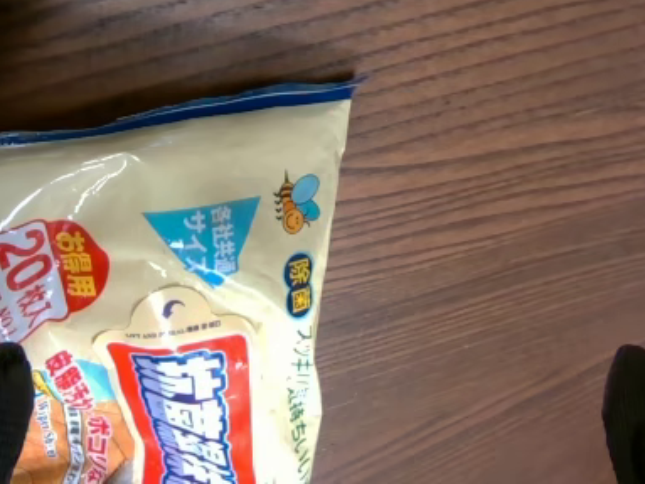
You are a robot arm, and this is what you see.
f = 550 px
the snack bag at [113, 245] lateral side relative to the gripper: Left.
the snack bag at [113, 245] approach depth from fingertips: 5.1 cm.
